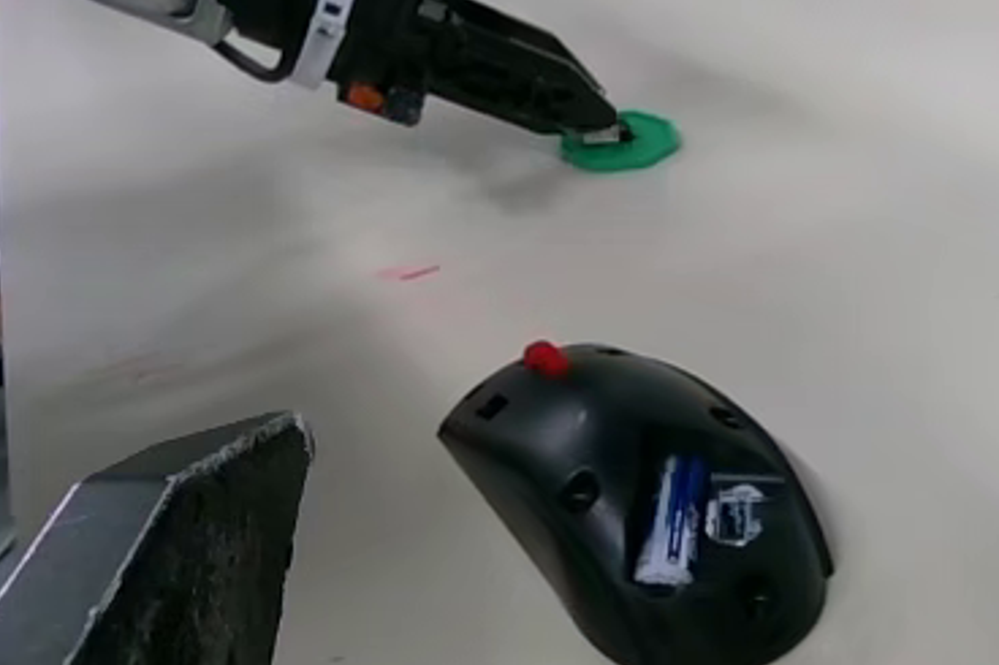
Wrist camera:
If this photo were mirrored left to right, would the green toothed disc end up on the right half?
no
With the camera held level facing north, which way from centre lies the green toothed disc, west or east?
east
